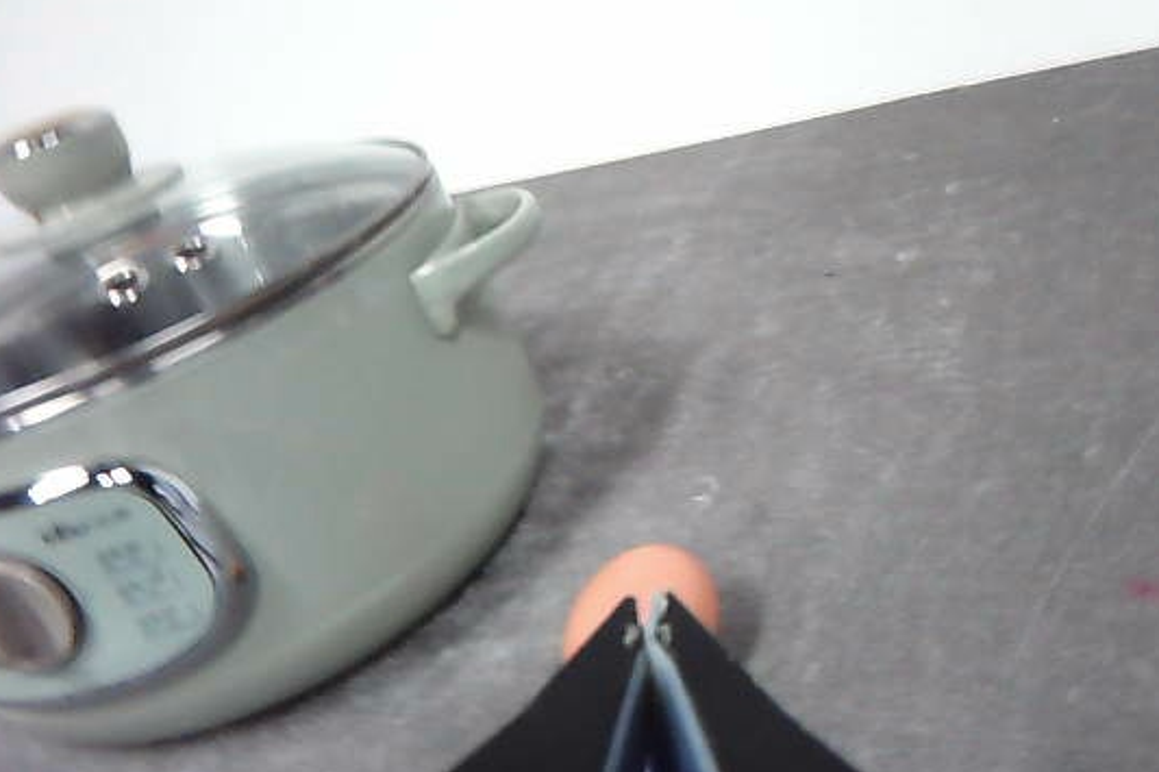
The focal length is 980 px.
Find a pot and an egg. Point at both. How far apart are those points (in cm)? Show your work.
Pot: at (238, 433), depth ≈ 29.2 cm
Egg: at (649, 570), depth ≈ 30.0 cm
Difference across the image ≈ 12.9 cm
Depth difference = 30.0 − 29.2 = 0.8 cm
Total distance = √(difference across the image² + depth difference²) = √(12.9² + 0.8²) = 12.9 cm
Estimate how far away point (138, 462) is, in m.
0.282
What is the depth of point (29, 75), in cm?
95.0
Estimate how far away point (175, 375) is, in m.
0.280
